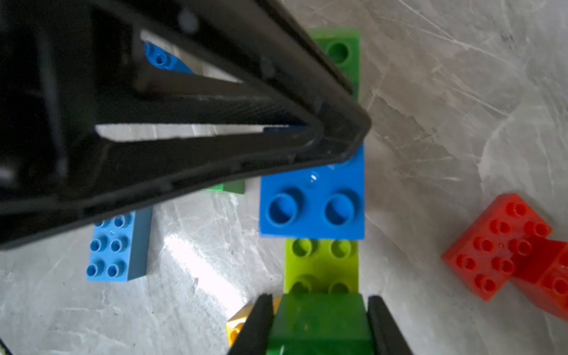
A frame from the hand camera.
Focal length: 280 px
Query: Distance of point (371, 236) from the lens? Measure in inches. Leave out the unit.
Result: 8.1
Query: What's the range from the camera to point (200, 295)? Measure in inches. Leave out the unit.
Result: 9.0
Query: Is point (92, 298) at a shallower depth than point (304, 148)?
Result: Nope.
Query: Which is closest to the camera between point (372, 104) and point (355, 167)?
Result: point (355, 167)
